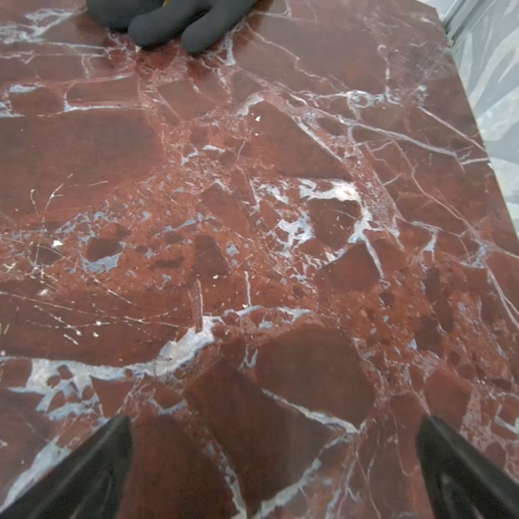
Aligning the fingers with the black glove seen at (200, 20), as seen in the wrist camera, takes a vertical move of 0.143 m up.
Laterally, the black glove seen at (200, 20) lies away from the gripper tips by 0.060 m to the left.
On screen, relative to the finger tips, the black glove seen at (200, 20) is higher.
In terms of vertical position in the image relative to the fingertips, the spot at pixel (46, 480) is further down.
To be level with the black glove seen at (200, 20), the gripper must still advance 0.222 m.
